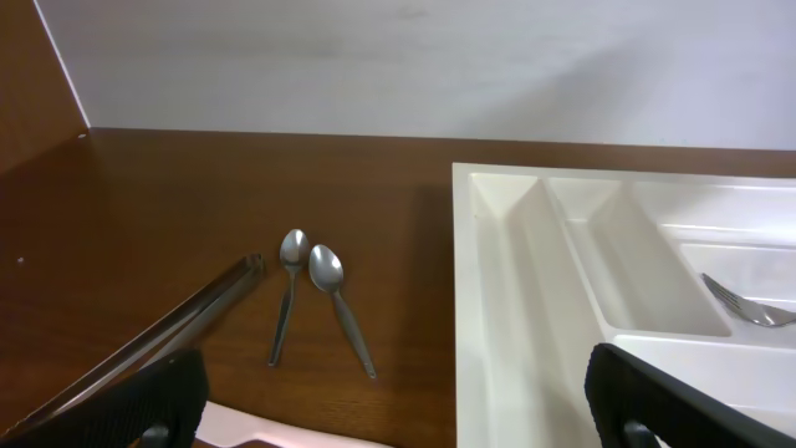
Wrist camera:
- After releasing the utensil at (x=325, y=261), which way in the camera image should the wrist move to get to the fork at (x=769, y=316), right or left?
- right
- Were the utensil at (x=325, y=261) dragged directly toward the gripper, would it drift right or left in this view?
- right
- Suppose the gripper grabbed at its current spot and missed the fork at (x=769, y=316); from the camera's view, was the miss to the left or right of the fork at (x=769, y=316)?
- left
